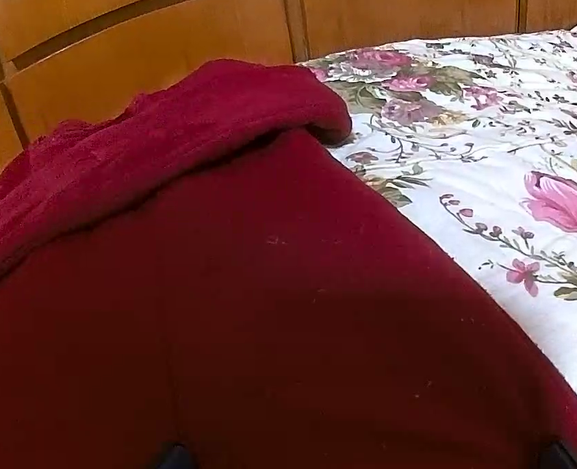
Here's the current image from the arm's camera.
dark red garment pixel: (255, 365)
